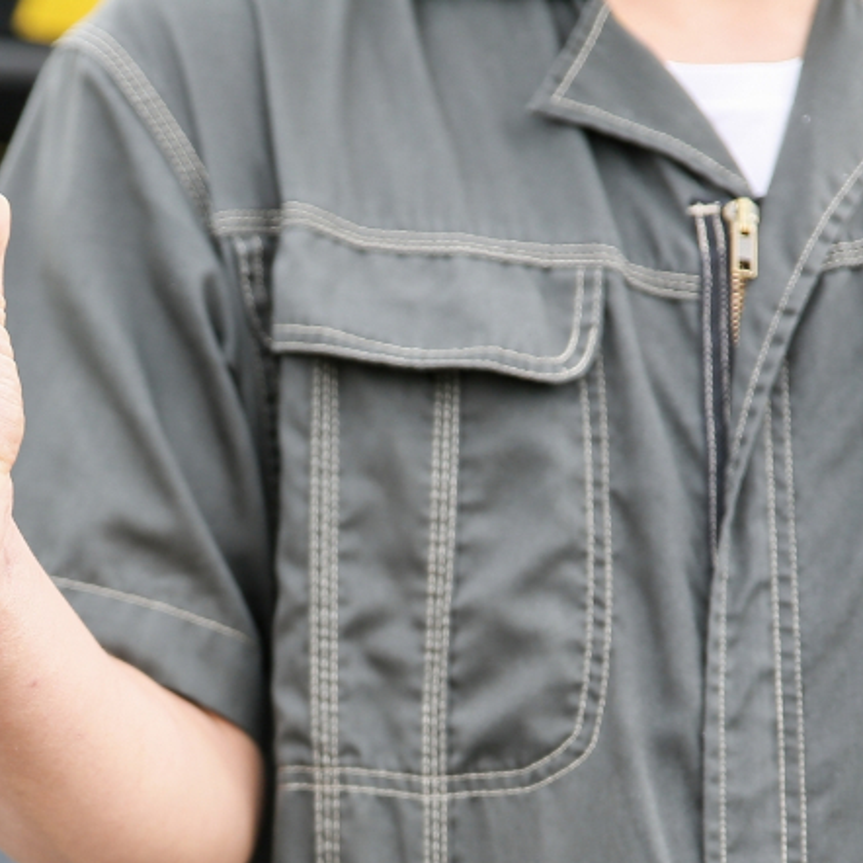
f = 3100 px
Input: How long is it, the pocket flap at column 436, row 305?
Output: Probably 11.8 centimeters.
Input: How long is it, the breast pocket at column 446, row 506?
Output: Probably 19.3 centimeters.
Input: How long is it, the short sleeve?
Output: Probably 24.8 centimeters.
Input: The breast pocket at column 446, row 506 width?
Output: Looks like 11.6 centimeters.
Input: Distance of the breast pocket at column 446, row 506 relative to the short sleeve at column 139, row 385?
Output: About 11.9 centimeters apart.
